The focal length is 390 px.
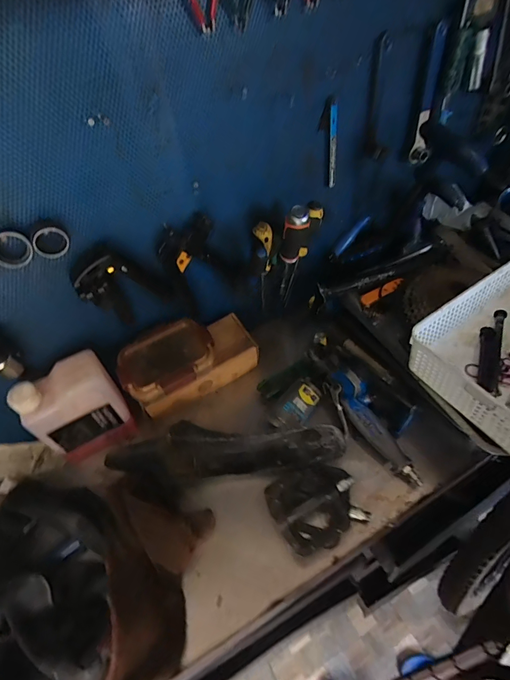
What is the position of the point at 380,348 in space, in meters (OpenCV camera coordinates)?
(0.222, 0.015, 0.680)

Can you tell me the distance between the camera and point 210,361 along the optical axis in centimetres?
61.0

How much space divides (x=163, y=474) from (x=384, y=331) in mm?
438

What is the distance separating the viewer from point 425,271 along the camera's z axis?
0.71 metres

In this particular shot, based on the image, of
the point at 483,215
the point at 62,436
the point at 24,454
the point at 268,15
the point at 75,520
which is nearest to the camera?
the point at 268,15

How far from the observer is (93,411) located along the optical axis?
572mm

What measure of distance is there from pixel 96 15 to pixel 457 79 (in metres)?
0.52

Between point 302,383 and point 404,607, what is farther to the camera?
point 404,607

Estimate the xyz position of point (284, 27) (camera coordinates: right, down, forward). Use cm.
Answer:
(3.4, -36.3, 44.8)

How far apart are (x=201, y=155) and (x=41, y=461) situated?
0.54 metres

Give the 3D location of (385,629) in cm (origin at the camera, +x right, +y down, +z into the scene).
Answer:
(37.7, 83.5, 111.3)

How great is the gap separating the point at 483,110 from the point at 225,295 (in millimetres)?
564

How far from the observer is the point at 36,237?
43.2cm

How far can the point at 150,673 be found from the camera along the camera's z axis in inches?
17.60

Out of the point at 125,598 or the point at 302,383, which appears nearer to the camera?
the point at 125,598

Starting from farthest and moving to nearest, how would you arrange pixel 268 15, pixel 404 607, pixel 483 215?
pixel 404 607, pixel 483 215, pixel 268 15

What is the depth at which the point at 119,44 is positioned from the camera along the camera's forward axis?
1.244ft

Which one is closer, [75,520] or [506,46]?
[75,520]

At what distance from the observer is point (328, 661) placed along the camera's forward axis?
1.07 metres

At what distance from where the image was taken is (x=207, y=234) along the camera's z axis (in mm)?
563

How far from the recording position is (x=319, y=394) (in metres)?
0.65

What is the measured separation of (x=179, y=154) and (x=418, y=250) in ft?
1.65

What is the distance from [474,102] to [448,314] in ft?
1.27
